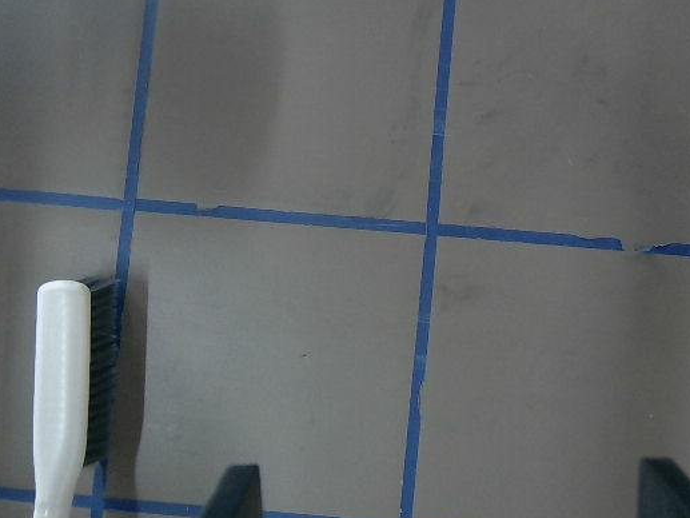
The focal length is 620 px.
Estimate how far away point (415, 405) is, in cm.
49.3
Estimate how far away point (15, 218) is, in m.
0.498
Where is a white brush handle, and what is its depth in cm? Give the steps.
Pixel: (64, 310)
Edge pixels: (33, 425), (85, 427)
Apparent span = sqrt((85 - 33)**2 + (427 - 425)**2) = 52 px
Real span ~ 3.6 cm
Distance = focal length * real span / apparent span = 620 * 3.6 / 52 = 42.9 cm
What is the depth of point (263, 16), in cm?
50.4
